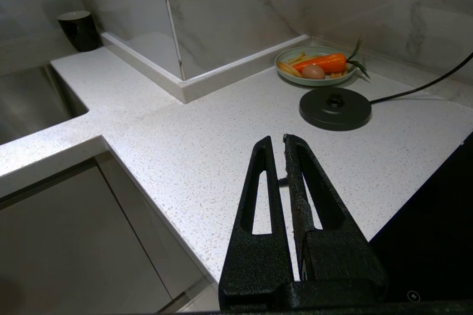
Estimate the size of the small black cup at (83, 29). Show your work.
Real size ≈ 8.1 cm
Endpoints: (67, 35), (95, 25)
Size in pixels = √((95 − 67)² + (35 − 25)²) = 30 px
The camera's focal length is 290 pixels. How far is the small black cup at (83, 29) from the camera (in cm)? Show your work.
Distance from the camera = focal length × real size / size in pixels = 290 × 8.1 / 30 = 78.3 cm
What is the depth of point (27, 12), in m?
0.803
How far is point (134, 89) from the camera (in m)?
0.662
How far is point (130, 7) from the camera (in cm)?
62.0
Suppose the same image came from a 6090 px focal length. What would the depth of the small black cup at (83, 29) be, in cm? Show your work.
Distance from the camera = focal length × real size / size in pixels = 6090 × 8.1 / 30 = 1644.3 cm
